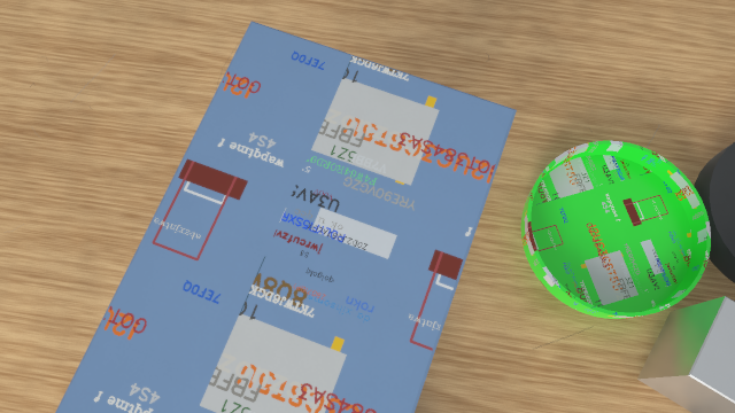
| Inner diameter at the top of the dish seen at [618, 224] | 11 centimetres |
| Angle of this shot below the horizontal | 73° |
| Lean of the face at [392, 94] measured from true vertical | 90° |
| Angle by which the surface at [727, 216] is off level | 0° |
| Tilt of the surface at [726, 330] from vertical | 90° |
